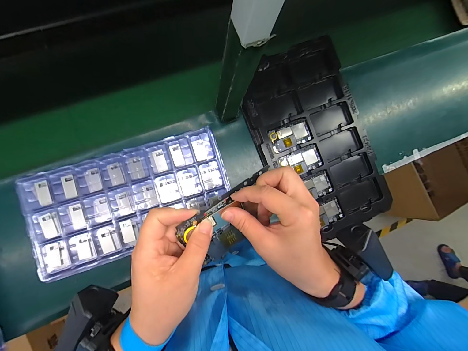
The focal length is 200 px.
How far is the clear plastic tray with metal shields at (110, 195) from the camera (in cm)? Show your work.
Endpoints: (28, 234), (228, 180)
Actual span ~ 42.8 cm
Span in pixels = sqrt((228 - 28)**2 + (234 - 180)**2) = 207 px
Distance from the camera = focal length * actual span / span in pixels = 200 * 42.8 / 207 = 41.4 cm
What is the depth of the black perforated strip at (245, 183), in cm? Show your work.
Endpoints: (205, 218), (267, 165)
Actual span ~ 8.9 cm
Span in pixels = sqrt((267 - 205)**2 + (218 - 165)**2) = 82 px
Distance from the camera = focal length * actual span / span in pixels = 200 * 8.9 / 82 = 21.7 cm
